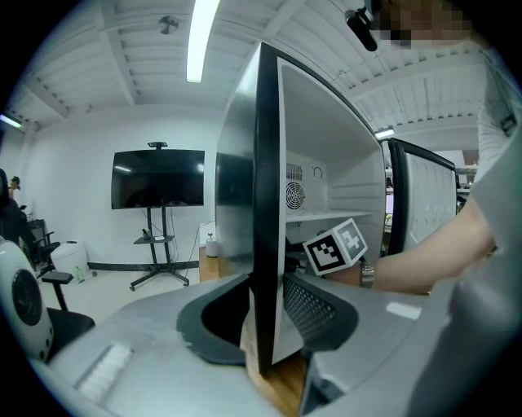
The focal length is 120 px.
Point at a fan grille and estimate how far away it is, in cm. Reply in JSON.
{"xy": [294, 190], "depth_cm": 35.9}
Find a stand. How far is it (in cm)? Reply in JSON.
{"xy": [164, 239], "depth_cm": 122.5}
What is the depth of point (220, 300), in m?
0.065
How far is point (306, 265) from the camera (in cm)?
23.1
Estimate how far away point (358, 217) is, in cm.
33.9
